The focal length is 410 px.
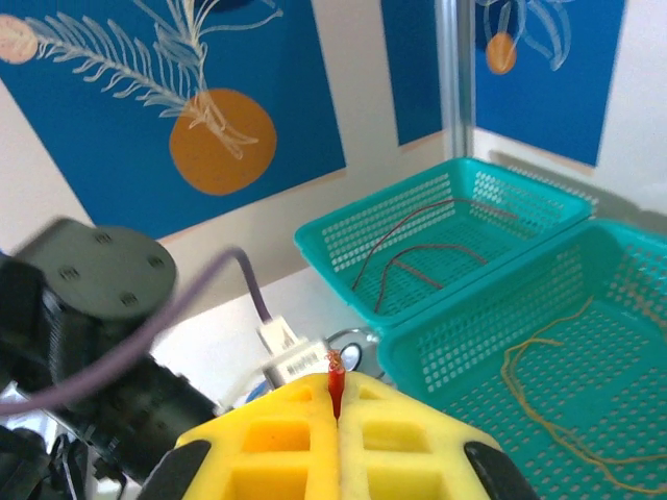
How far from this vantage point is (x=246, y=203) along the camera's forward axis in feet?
2.26

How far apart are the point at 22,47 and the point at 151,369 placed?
48.3 cm

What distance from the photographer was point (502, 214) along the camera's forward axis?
2.198ft

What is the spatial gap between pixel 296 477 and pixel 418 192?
2.196ft

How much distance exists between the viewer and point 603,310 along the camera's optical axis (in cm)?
51.3

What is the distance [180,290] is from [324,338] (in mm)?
291

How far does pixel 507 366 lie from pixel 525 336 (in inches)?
1.94

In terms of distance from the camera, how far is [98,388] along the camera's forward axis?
0.21 m

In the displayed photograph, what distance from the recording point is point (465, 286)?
1.506ft

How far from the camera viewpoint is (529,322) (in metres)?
0.50

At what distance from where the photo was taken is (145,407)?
219mm

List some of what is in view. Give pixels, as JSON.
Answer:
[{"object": "thin red cable", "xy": [335, 372]}]

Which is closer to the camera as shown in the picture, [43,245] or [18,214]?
[43,245]

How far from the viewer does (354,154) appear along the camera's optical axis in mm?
729

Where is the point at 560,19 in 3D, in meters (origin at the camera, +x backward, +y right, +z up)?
(-0.522, 0.295, 0.297)

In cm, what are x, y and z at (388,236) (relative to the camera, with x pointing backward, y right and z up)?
(-69.8, 9.7, 2.2)

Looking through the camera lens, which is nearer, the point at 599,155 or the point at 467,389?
the point at 467,389

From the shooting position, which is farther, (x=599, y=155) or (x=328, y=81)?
(x=328, y=81)
